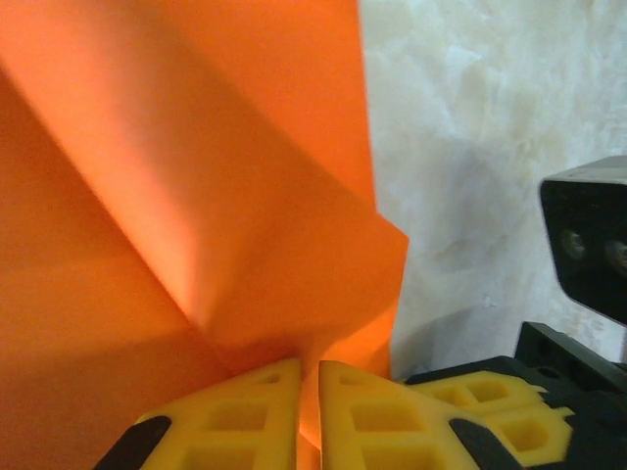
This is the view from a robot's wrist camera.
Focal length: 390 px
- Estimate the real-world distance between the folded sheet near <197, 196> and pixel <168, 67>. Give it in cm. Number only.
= 2.2
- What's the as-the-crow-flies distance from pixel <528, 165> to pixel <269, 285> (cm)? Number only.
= 14.8
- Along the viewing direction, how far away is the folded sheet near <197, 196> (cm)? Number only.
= 6.9
